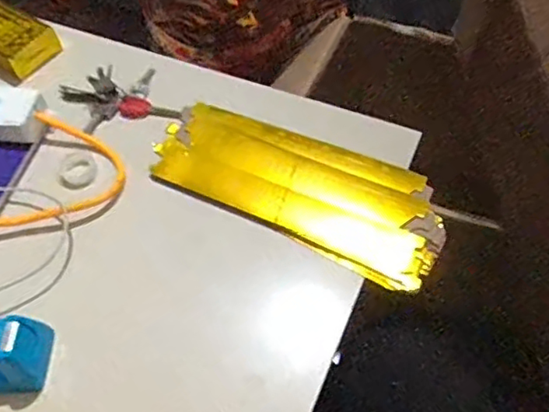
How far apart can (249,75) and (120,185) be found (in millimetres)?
485

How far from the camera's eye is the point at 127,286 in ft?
1.874

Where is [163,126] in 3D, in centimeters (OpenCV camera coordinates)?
(-12.4, -9.0, 68.2)

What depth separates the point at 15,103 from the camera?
0.661m

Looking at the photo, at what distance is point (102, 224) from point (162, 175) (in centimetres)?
7.9

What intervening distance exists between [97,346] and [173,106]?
29.2 cm

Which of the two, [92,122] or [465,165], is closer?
[92,122]

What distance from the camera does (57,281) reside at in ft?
1.893

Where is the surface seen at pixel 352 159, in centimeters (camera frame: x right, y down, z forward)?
(8.3, -4.9, 63.5)

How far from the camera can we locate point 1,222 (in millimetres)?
608

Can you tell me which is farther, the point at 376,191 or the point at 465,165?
the point at 465,165

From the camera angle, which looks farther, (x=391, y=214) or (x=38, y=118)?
(x=38, y=118)

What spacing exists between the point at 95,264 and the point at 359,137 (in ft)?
1.066

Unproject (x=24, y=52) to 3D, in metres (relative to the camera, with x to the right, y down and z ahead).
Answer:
(-0.296, -0.183, 0.729)

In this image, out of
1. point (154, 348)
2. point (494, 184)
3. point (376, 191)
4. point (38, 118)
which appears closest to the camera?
point (154, 348)

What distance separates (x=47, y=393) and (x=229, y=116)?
33.5 cm

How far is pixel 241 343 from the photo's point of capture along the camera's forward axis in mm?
551

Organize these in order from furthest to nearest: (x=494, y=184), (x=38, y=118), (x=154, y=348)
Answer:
(x=494, y=184)
(x=38, y=118)
(x=154, y=348)

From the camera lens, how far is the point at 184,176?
64.1 cm

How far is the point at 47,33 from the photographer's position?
29.35 inches

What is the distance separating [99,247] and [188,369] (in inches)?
5.86

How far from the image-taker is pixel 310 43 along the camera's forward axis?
3.491 feet

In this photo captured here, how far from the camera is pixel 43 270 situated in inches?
23.06
